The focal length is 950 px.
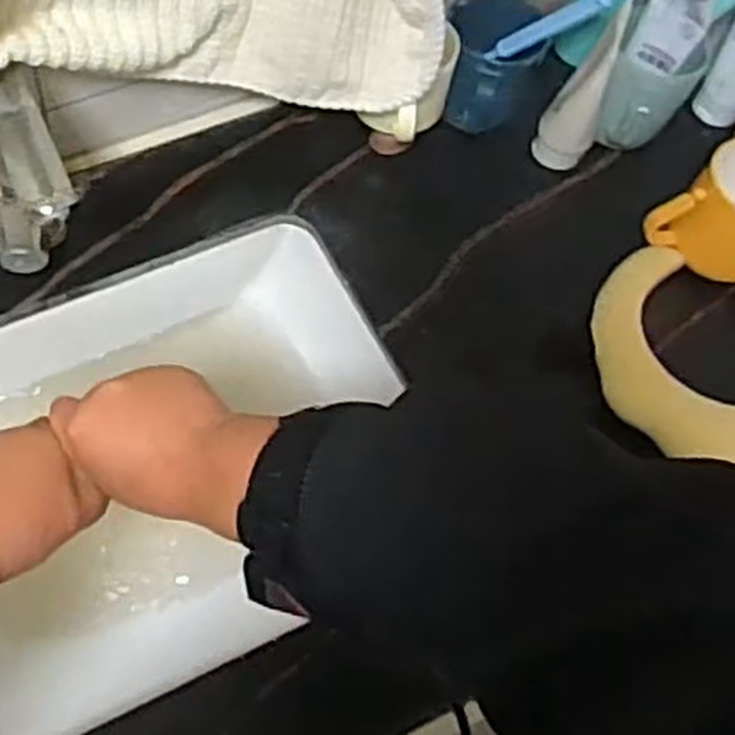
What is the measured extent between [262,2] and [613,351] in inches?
14.57

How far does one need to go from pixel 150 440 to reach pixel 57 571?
0.29 metres

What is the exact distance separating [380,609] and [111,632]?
219 millimetres

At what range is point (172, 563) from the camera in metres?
0.77

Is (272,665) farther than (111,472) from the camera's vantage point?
Yes

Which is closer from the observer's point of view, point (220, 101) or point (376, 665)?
point (376, 665)

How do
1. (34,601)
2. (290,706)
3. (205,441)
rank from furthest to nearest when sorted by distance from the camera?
(34,601)
(290,706)
(205,441)

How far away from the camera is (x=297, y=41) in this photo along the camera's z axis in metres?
0.68

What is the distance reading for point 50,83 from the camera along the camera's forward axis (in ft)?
2.30

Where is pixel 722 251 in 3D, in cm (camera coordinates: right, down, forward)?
(27.5, -9.6, 79.1)

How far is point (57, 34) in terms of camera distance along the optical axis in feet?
1.92

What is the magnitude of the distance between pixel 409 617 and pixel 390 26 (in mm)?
422

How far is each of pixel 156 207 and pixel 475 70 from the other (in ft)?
0.94

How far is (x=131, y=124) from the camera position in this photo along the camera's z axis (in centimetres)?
77.3

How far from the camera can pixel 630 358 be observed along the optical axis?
74.5cm

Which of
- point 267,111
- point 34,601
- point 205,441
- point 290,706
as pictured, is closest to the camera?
point 205,441

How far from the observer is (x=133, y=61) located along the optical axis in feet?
2.11

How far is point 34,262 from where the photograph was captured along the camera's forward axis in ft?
2.25

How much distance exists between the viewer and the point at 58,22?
0.59 m

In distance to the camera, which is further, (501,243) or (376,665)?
(501,243)

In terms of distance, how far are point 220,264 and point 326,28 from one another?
9.92 inches

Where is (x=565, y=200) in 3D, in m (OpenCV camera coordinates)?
(0.163, -0.143, 0.814)

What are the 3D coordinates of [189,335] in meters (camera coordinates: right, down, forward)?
(-0.161, -0.029, 0.846)
